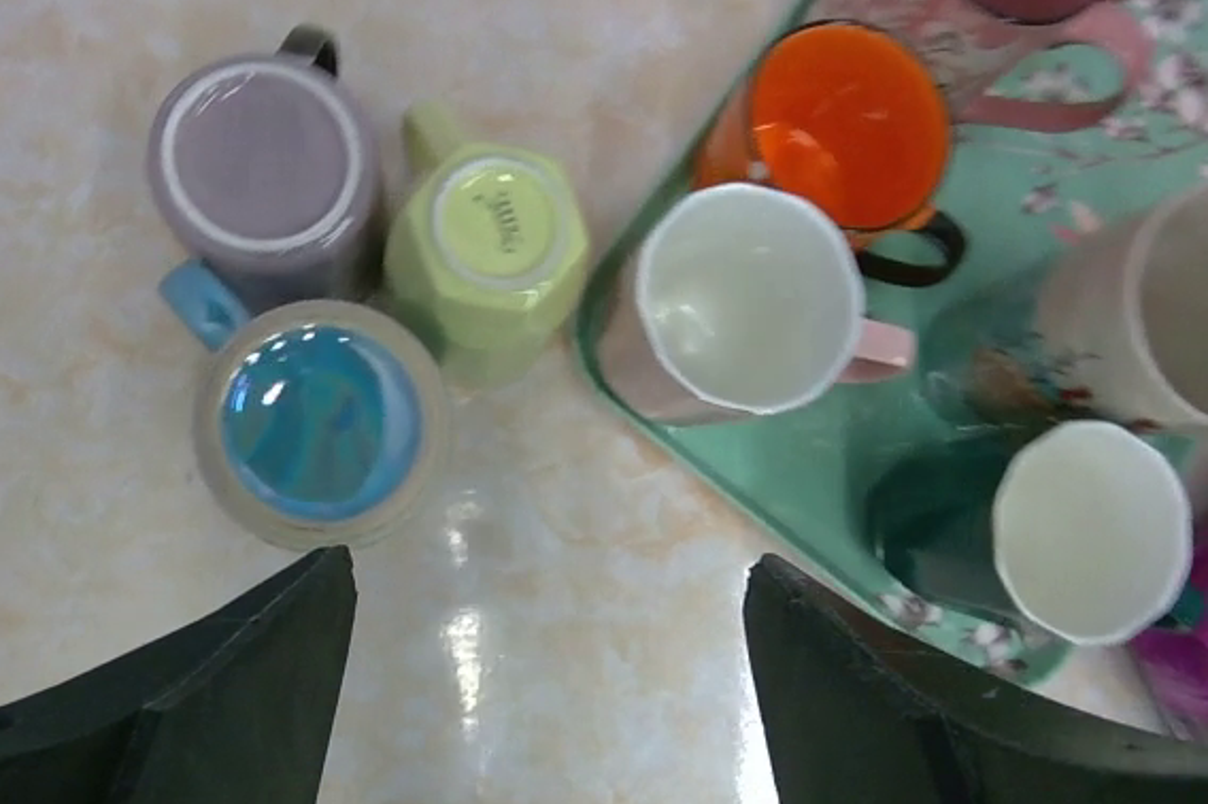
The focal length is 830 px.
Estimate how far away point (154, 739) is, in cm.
7.7
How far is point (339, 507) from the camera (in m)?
0.27
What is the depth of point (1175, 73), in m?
0.45
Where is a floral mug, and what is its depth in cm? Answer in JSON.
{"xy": [975, 15], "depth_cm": 30.7}
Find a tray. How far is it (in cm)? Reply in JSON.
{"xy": [1026, 192], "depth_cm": 43.6}
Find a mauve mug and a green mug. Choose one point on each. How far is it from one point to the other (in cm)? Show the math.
Mauve mug: at (264, 171), depth: about 29.7 cm
Green mug: at (488, 249), depth: about 28.4 cm
Difference across the image: about 8.7 cm
Depth difference = 29.7 - 28.4 = 1.3 cm
Total distance = sqrt(difference across the image^2 + depth difference^2) = sqrt(8.7^2 + 1.3^2) = 8.8 cm
